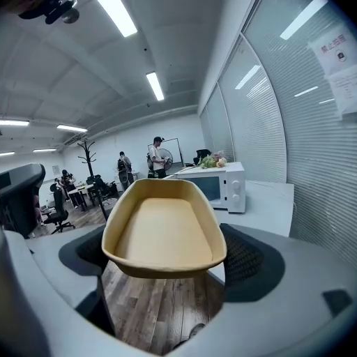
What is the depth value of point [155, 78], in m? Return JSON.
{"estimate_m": 1.85}

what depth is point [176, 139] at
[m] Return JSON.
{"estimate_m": 4.40}

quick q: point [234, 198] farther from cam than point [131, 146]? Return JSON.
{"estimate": false}

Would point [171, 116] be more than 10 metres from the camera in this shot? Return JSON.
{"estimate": false}

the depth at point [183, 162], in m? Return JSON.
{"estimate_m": 4.68}

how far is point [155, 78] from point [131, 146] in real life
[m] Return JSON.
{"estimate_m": 3.26}

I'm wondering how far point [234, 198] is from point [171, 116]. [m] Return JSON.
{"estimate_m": 4.61}

